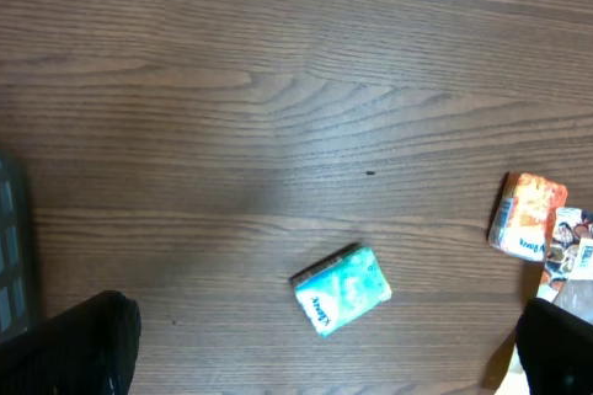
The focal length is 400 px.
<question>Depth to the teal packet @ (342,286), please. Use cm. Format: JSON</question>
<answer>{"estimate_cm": 34.2}</answer>
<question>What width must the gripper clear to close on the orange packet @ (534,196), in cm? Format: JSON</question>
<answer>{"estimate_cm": 4.6}</answer>
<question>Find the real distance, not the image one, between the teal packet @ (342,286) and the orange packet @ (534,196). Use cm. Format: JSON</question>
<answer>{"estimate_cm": 19.6}</answer>
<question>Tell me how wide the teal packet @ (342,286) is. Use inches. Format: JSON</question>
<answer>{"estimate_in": 2.8}</answer>
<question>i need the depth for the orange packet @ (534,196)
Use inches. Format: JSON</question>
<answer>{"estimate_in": 14.5}</answer>
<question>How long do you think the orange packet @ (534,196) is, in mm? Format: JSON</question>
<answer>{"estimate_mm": 77}</answer>
